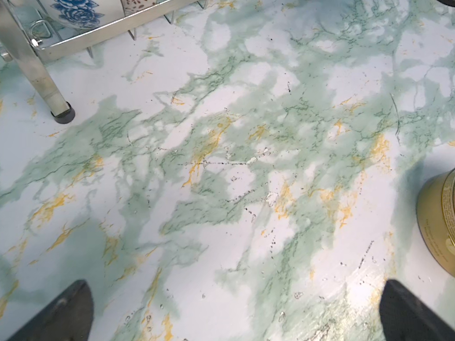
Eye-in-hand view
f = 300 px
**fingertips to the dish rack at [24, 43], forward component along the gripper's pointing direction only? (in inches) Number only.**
4.4

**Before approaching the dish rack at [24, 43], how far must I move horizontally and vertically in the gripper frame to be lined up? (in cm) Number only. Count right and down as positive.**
(-12.1, -5.1)

